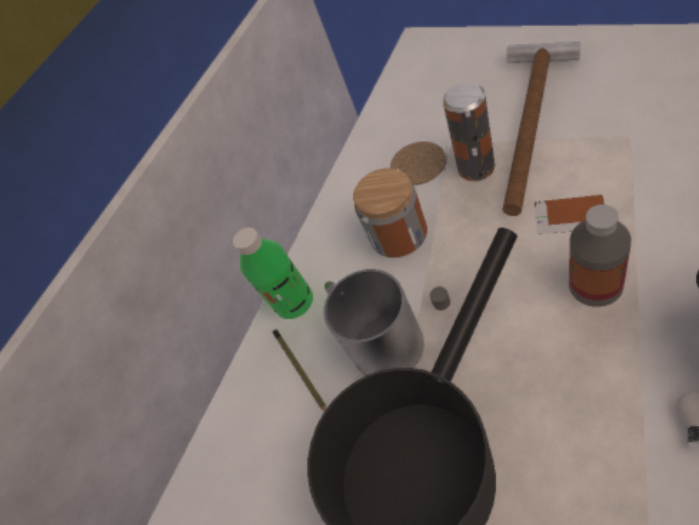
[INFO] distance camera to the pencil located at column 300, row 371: 69.0 centimeters
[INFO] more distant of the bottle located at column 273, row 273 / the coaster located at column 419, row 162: the coaster
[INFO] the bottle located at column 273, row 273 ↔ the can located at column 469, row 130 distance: 30.2 centimeters
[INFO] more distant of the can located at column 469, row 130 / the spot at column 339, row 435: the can located at column 469, row 130
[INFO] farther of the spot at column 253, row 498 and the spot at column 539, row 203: the spot at column 539, row 203
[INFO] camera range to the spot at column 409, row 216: 69.3 centimeters
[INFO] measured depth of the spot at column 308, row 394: 67.8 centimeters
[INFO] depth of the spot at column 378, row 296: 66.3 centimeters
